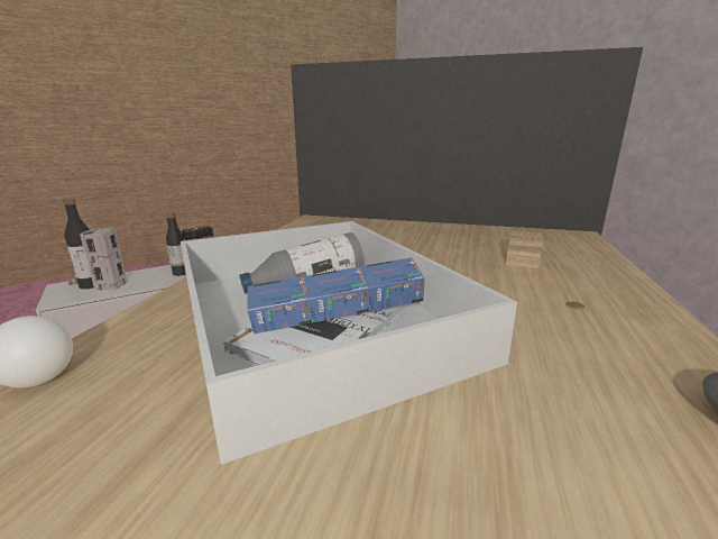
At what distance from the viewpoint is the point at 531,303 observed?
1.842 ft

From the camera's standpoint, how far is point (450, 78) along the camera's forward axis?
90.6 cm

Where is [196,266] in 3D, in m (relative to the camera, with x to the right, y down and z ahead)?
(-0.264, -0.005, 0.625)

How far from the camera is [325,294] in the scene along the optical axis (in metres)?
0.44

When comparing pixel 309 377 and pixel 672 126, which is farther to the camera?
pixel 672 126

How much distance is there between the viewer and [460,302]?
1.530ft

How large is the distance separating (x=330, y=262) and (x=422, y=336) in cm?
26.0

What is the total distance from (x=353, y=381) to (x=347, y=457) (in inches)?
2.33

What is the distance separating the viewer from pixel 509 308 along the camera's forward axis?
39.2 cm

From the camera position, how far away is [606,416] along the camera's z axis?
345mm

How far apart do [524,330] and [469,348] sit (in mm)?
144

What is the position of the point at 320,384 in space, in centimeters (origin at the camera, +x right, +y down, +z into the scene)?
(-3.2, 9.4, 31.5)

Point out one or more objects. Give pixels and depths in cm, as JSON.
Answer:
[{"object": "box", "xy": [333, 294], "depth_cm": 44.3}, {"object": "bottle", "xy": [307, 261], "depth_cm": 56.7}, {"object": "ball", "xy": [33, 350], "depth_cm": 36.1}, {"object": "block", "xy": [524, 249], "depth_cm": 69.7}]

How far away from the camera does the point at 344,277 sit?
467 millimetres

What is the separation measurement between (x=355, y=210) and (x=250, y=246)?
1.571ft

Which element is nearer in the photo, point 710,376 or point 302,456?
point 302,456

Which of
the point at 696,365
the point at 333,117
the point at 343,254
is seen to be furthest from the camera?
the point at 333,117

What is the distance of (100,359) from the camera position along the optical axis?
43.2 centimetres
